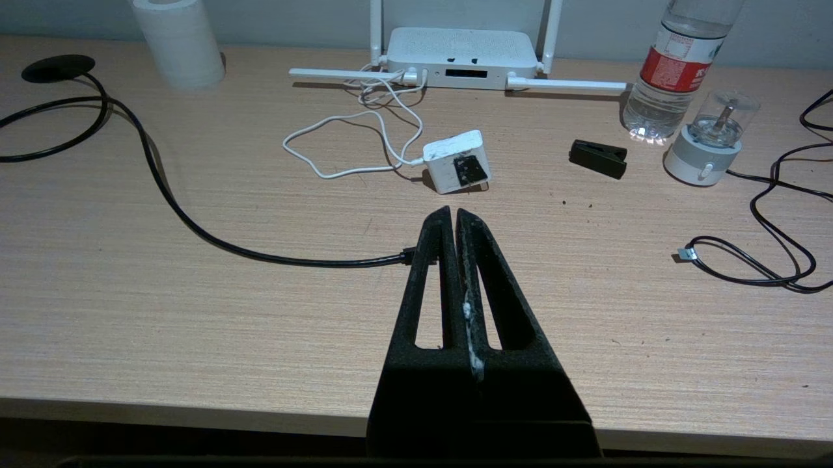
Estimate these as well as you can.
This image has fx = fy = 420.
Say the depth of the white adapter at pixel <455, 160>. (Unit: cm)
42.4 centimetres
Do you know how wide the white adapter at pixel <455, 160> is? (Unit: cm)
5.9 centimetres
